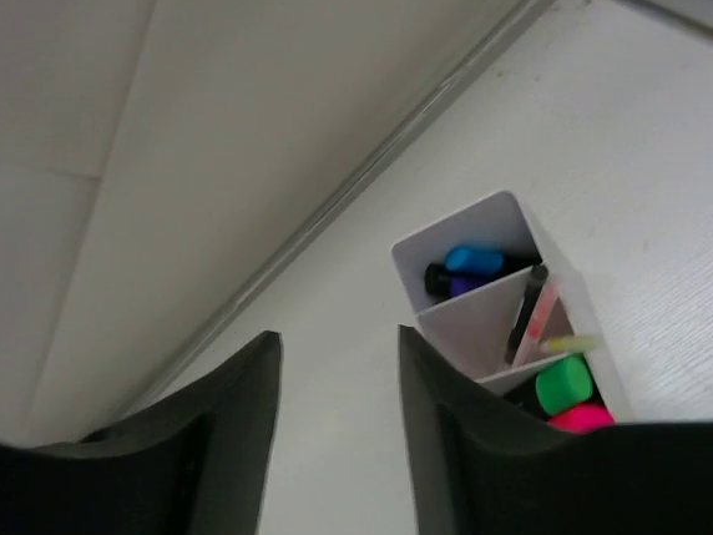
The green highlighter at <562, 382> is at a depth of 0.281 metres.
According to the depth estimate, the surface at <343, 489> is 0.457 metres from the camera.
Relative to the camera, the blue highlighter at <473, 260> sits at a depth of 0.343 metres.
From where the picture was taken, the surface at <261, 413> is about 0.102 metres away.
